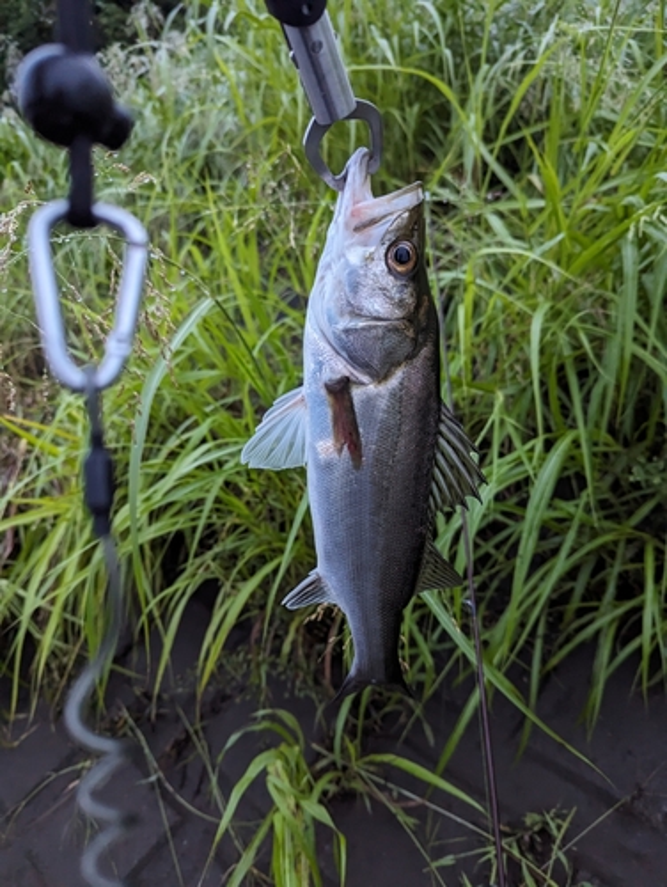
distance from the carabiner located at (54, 298) to the spot at (348, 224) is roughly eighteen centimetres
Looking through the camera, the carabiner located at (54, 298) is about thirty-eight centimetres away.
Comparing the spot at (421, 561) with the spot at (89, 121), the object at greater depth is the spot at (421, 561).
The estimated depth of the spot at (348, 224) from the camera is fifty-two centimetres.
Along the camera's viewing axis, the spot at (382, 589) is fifty-five centimetres out.
The direct distance between the spot at (89, 121) and the spot at (382, 589) works out to twenty-eight centimetres.
